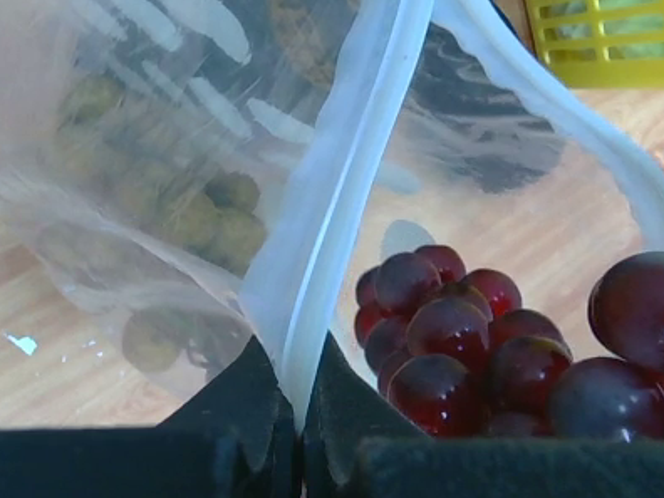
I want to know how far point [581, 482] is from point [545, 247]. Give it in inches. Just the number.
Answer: 18.0
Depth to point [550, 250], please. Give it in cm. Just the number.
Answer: 47.2
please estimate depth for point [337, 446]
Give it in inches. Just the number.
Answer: 2.9
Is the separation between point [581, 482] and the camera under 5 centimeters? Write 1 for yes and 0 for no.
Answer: 1
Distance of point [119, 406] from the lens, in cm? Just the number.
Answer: 34.6
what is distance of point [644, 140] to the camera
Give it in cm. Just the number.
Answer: 51.8
